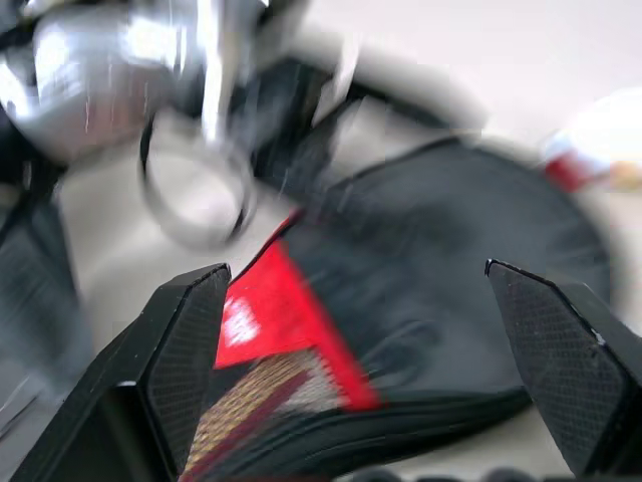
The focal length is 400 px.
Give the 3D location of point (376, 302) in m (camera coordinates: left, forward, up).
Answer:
(-0.035, 0.225, -0.035)

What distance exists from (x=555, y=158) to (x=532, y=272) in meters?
0.20

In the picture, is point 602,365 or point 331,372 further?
point 331,372

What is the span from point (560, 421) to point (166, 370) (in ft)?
0.24

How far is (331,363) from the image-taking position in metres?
0.21

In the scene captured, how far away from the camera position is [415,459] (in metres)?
0.17

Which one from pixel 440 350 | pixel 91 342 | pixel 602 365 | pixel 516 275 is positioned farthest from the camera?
pixel 91 342

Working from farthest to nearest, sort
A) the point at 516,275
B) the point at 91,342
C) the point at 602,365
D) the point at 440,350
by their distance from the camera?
the point at 91,342 → the point at 440,350 → the point at 516,275 → the point at 602,365

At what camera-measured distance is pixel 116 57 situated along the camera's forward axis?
18.8cm

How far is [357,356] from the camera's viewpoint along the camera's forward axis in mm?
209

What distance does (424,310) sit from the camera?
0.21 metres

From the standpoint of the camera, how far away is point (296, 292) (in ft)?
0.80

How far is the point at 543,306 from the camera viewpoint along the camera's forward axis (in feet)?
0.26

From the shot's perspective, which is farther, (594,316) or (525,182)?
(525,182)

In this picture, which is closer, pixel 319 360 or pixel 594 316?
pixel 594 316

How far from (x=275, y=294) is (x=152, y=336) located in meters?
0.18

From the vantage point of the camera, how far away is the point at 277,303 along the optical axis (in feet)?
0.79

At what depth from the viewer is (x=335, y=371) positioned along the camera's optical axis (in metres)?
0.21

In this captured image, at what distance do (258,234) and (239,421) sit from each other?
118 mm

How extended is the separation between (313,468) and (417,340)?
0.08m

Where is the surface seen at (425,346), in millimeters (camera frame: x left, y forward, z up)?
(-56, 202, -54)

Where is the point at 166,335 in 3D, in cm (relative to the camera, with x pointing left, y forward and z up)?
(2.5, 6.7, -1.6)

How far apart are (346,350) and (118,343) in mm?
160
